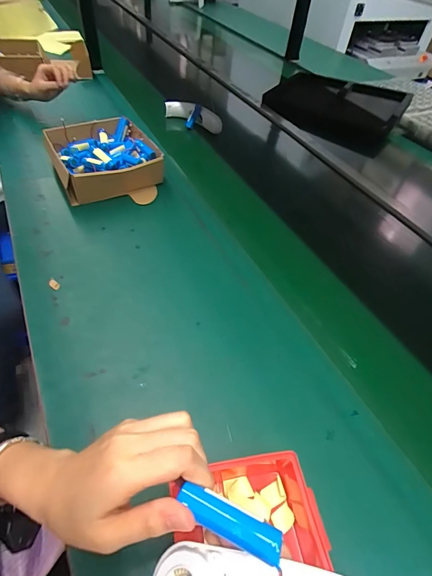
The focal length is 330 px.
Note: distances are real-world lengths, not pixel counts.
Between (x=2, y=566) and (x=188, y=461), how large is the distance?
0.313m

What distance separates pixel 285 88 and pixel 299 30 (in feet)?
2.647

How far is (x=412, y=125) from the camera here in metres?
1.121

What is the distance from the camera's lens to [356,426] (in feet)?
1.388

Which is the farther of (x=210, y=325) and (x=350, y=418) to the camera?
(x=210, y=325)

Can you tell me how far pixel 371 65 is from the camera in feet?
7.553

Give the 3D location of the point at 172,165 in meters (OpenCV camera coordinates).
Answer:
(-0.112, -0.312, 0.841)

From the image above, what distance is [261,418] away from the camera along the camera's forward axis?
0.431 meters

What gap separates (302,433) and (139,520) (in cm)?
27.1

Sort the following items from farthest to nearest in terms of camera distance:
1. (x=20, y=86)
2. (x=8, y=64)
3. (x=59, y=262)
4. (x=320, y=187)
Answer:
(x=320, y=187), (x=8, y=64), (x=20, y=86), (x=59, y=262)

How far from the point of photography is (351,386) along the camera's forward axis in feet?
1.536

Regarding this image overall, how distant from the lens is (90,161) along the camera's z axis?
755mm

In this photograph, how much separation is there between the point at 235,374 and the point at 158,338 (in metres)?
0.128

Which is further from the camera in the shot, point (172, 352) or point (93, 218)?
point (93, 218)

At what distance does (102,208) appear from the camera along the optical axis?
28.45 inches

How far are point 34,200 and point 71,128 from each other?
261 mm

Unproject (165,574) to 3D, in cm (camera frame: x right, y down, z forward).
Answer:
(-3.3, 19.0, 21.8)

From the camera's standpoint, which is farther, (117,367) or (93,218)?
(93,218)

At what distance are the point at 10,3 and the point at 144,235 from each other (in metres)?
2.368

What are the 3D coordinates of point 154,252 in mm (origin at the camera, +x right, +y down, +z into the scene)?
(-116, -67, 625)

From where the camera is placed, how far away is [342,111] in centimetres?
131.9

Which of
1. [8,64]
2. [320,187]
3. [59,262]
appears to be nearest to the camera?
[59,262]

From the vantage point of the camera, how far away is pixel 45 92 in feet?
3.148
